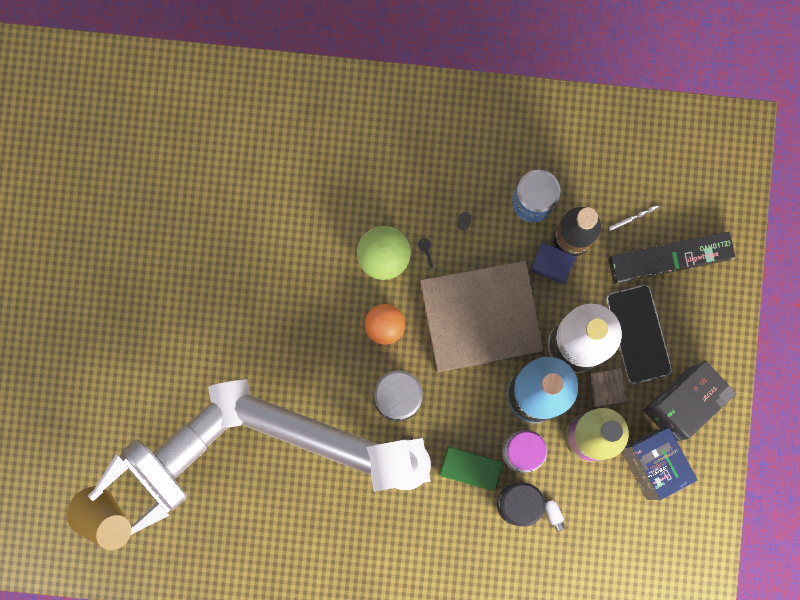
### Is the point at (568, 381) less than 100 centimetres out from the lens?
No.

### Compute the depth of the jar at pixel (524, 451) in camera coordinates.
295 centimetres.

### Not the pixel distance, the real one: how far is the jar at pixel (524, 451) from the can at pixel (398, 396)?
21 centimetres.

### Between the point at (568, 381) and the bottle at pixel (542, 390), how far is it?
5 centimetres.

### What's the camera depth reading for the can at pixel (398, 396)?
294 centimetres.

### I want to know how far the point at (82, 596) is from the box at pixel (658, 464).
91 centimetres.

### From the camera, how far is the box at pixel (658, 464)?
290 centimetres.

